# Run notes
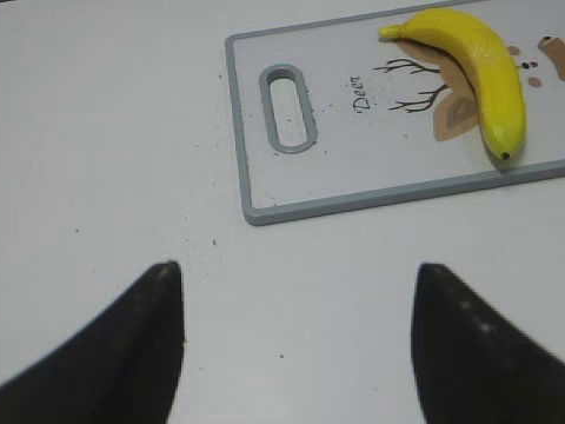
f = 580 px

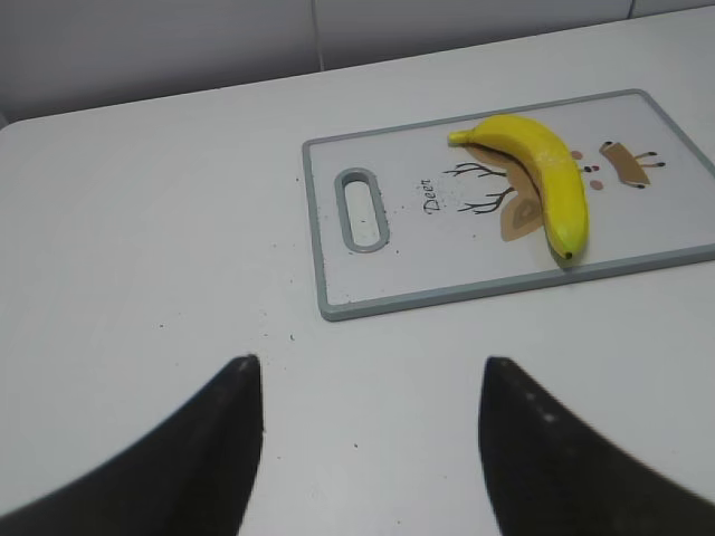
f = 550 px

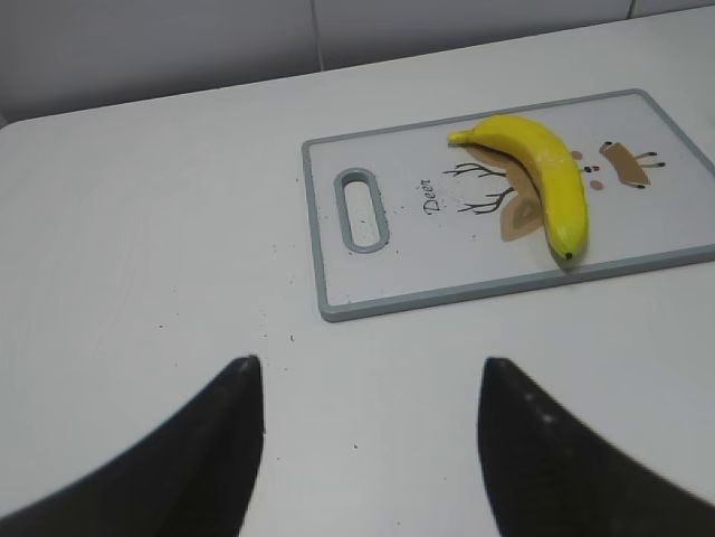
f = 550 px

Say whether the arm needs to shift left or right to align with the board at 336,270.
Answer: Left
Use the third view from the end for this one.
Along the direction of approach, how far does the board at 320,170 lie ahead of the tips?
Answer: 30.3 cm
